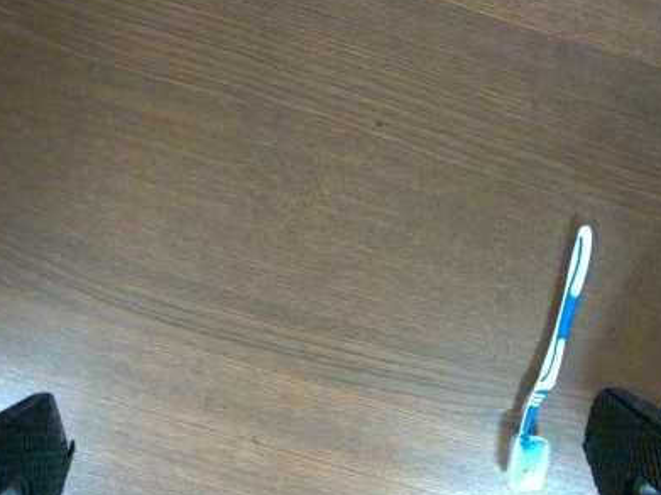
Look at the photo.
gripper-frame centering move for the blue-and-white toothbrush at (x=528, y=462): right 5 in / down 10 in
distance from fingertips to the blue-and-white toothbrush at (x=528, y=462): 14 in
